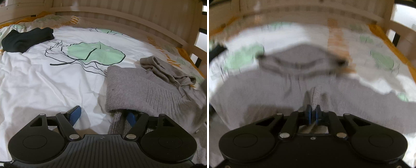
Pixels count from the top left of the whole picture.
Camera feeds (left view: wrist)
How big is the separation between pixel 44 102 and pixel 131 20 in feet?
3.652

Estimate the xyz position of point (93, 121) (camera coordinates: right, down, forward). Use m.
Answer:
(-0.012, 0.047, 0.122)

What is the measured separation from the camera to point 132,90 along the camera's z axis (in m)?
0.145

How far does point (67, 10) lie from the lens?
811mm

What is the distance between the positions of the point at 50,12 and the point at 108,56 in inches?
45.81

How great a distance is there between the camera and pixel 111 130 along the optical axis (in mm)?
104

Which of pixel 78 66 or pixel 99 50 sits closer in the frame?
pixel 78 66

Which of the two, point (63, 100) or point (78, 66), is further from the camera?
point (78, 66)

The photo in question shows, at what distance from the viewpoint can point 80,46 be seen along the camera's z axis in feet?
1.160

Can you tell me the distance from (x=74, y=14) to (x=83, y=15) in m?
0.112

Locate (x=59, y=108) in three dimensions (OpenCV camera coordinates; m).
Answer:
(-0.062, 0.031, 0.126)

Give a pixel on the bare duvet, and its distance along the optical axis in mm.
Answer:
[39,80], 158 mm

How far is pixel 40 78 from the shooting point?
0.162 meters

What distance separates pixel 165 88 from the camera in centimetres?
18.6

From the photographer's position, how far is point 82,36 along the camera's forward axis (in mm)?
435

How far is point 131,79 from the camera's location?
0.560 ft

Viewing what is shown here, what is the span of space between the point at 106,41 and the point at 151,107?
425 mm
